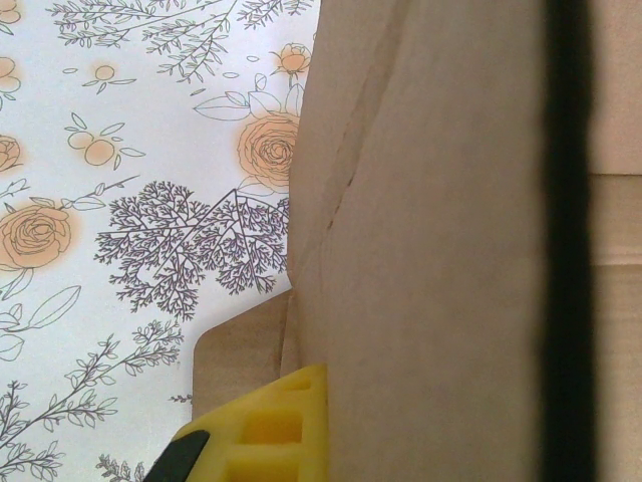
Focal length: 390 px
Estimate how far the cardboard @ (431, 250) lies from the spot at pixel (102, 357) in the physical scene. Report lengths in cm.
13.9 cm
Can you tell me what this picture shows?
It is a close view of brown cardboard next to a white surface printed with orange flowers and dark branches, with a yellow piece poking in at the bottom.
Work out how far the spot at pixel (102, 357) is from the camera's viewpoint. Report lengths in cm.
14.1 cm
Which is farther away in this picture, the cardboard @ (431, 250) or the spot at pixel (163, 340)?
The spot at pixel (163, 340)
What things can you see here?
Brown cardboard, a white floral-patterned surface, a yellow ridged piece with a black part beside it, and a blurry dark vertical strip.
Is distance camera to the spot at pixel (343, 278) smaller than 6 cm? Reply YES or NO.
NO
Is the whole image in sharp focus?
No, the nearest parts are blurry.
